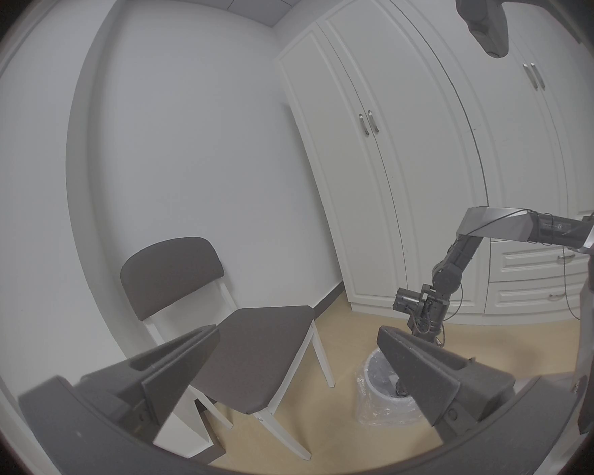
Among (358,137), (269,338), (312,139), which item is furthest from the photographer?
(312,139)

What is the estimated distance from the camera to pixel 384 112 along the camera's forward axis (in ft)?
2.010

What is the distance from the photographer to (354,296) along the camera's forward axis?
1.070m

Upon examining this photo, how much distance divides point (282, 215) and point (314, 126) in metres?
0.555

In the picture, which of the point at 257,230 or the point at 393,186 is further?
the point at 257,230

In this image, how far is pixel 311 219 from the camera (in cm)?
124.6

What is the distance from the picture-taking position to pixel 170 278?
1.628 feet

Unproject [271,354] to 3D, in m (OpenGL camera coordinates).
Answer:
(-0.065, -0.297, -0.385)

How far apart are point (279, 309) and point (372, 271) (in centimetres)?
58.6

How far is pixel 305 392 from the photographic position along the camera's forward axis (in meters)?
0.618

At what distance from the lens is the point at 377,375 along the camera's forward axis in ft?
1.429

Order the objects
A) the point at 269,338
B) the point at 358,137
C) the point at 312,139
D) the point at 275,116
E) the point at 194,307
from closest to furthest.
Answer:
the point at 269,338 < the point at 194,307 < the point at 358,137 < the point at 312,139 < the point at 275,116

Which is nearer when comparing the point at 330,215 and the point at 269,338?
the point at 269,338

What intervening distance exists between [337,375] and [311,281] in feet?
2.053

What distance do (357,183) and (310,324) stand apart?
26.74 inches

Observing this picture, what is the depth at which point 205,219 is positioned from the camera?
0.747 metres

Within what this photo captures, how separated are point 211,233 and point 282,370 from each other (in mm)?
647

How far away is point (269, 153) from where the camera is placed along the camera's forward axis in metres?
1.040

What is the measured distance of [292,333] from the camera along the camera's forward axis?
457 mm

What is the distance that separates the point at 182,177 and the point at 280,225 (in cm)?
58.9

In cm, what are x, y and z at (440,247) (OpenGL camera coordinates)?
(63.4, -3.8, -63.3)

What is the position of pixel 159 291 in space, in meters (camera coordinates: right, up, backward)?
(-0.435, -0.169, -0.450)

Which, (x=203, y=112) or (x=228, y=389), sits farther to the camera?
(x=203, y=112)
